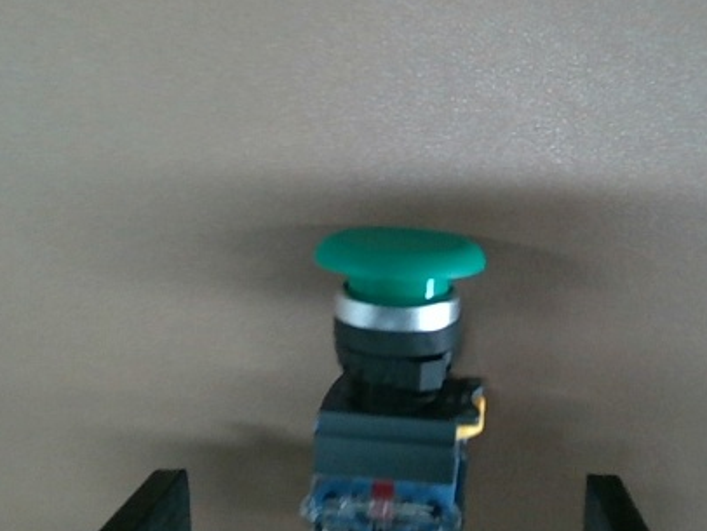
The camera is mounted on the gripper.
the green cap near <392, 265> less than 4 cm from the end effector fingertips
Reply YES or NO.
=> NO
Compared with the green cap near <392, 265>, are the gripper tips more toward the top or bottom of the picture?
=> bottom
